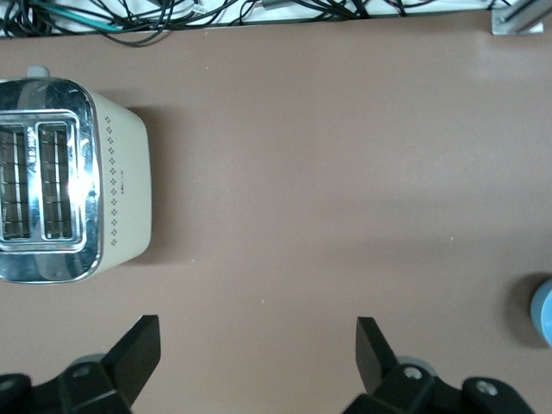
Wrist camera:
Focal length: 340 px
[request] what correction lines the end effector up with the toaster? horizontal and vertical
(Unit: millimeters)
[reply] left by 235, up by 82
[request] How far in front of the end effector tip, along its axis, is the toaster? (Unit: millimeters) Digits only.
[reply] 244
